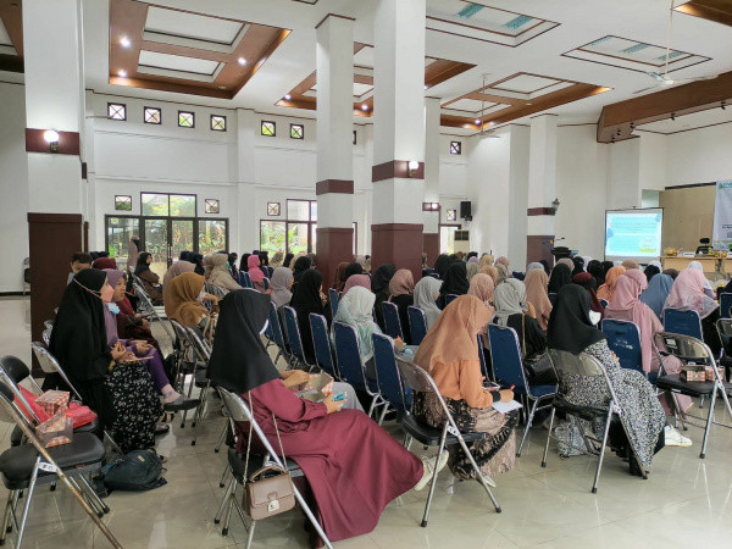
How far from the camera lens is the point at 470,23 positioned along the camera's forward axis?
9.47 m

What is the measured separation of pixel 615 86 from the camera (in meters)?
12.8

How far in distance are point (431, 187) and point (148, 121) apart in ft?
27.2

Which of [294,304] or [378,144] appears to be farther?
[378,144]

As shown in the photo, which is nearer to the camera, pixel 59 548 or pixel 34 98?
pixel 59 548

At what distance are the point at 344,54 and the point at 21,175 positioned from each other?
380 inches

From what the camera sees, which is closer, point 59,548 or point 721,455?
point 59,548

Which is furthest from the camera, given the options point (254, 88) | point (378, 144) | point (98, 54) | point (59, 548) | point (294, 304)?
point (254, 88)

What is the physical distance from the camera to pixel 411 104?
736 cm

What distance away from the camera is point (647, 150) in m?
16.2

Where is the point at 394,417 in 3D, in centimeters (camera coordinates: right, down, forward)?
(25, 126, 445)

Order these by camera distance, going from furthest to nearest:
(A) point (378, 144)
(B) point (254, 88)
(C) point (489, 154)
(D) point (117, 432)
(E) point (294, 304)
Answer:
(C) point (489, 154) → (B) point (254, 88) → (A) point (378, 144) → (E) point (294, 304) → (D) point (117, 432)

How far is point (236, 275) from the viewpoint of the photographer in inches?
409

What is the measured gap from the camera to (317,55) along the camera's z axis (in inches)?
369

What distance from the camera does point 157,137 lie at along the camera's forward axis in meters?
14.6

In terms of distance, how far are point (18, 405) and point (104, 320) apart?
969 mm

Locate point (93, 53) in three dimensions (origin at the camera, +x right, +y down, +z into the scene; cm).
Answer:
(-586, -476, 1089)

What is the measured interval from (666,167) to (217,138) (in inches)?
566

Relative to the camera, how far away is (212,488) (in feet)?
10.7

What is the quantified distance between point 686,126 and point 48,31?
1685 cm

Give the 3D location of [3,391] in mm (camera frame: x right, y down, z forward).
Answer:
(-1713, 550, 2393)

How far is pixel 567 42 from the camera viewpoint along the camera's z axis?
1006 cm

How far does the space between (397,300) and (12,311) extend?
9.21 m
